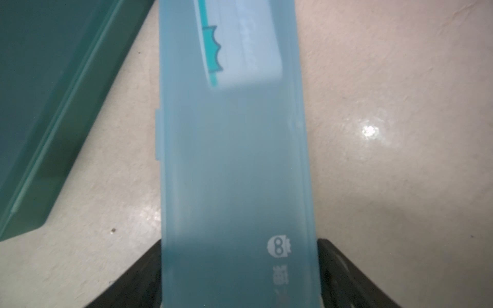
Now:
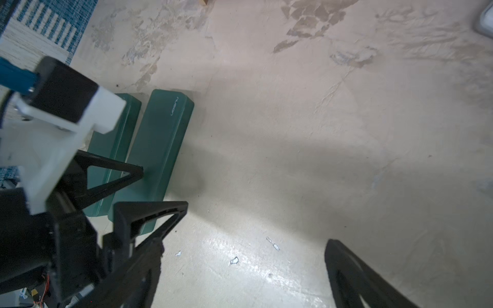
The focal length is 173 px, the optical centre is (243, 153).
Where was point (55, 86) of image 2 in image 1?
moved
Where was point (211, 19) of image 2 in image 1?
out of view
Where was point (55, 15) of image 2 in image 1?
out of view
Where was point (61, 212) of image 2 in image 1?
moved
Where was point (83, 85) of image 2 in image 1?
moved
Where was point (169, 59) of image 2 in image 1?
out of view
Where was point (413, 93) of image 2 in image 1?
out of view
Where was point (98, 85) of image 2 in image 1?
moved
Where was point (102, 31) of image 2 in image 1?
out of view
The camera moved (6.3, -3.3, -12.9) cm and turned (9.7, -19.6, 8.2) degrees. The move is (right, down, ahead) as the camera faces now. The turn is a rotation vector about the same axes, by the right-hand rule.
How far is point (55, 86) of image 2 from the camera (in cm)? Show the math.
In image 1: it moved, so can't triangulate
Depth by eye: about 10.2 cm
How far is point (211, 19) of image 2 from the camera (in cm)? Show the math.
In image 1: out of view, so can't triangulate
Depth by eye: about 30.6 cm
